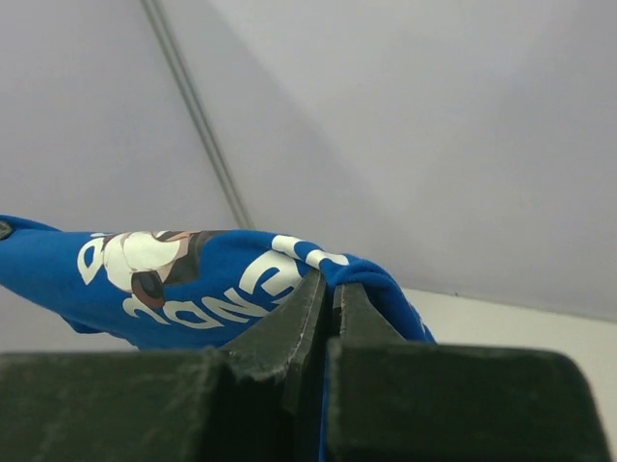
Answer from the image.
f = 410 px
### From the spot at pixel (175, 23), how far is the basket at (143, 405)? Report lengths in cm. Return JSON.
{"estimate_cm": null}

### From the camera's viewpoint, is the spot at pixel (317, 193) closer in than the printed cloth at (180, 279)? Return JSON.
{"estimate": false}

